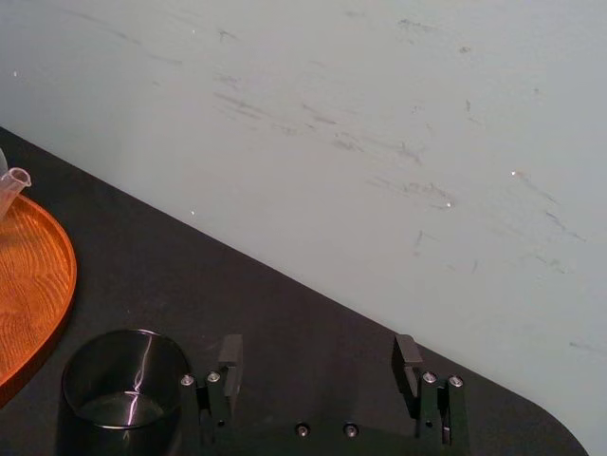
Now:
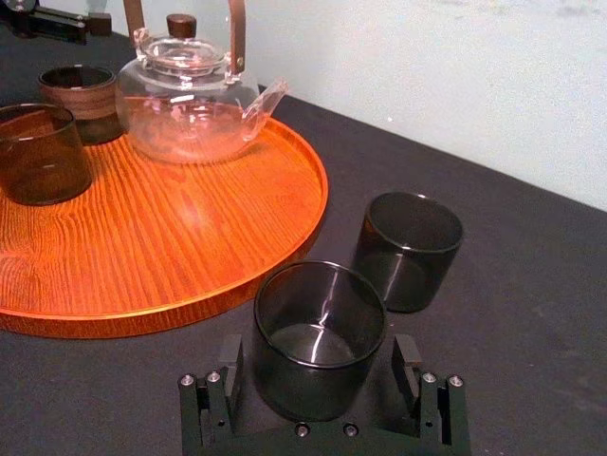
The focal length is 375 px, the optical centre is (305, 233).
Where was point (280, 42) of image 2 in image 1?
[75, 115]
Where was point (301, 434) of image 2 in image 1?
on the gripper
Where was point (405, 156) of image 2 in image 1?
[195, 259]
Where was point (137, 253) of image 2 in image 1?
out of view
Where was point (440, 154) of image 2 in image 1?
[235, 258]
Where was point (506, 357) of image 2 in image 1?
out of view
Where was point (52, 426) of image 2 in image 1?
out of view
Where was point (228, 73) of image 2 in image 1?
out of view
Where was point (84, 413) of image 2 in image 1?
out of view
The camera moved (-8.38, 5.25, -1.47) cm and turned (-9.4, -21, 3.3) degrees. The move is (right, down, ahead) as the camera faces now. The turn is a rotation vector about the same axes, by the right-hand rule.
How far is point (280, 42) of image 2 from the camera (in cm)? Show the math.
Match in image 1: (75, 115)
Lens distortion: small
Corrected for the turn = (75, 115) rotated by (9.4, 21, -3.3) degrees = (220, 74)
Parallax in x = 220 - 280 = -60 px
Pixels from centre = 220 - 305 = -85 px
Depth = (focal length * move right - pixels from centre * move ahead) / parallax = (375 * (-8.38) - (-85) * (-1.47)) / (-60) = (-3142.5 - 124.95) / (-60) = -3267.45 / (-60) = 54.5 cm
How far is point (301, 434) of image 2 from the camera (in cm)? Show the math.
Match in image 1: it moves with the camera, so can't triangulate
Depth by eye ~ 12.2 cm
